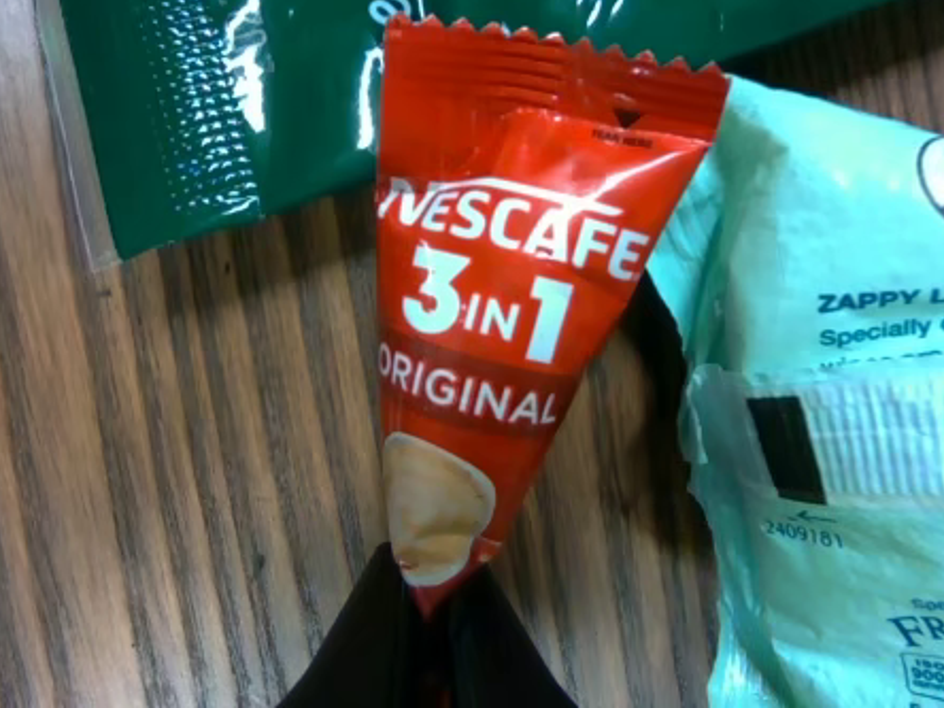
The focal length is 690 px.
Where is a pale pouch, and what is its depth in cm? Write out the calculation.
Pixel: (868, 241)
Opposite edges: (867, 357), (929, 132)
Apparent size = √((929 - 867)² + (357 - 132)²) = 233 px
Physical size ≈ 2.2 cm
Depth = focal length · physical size / apparent size = 690 · 2.2 / 233 = 6.5 cm
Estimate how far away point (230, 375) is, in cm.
9.9
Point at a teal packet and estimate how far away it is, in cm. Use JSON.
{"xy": [211, 37], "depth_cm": 8.1}
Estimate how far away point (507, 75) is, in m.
0.068
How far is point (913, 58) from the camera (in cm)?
8.9
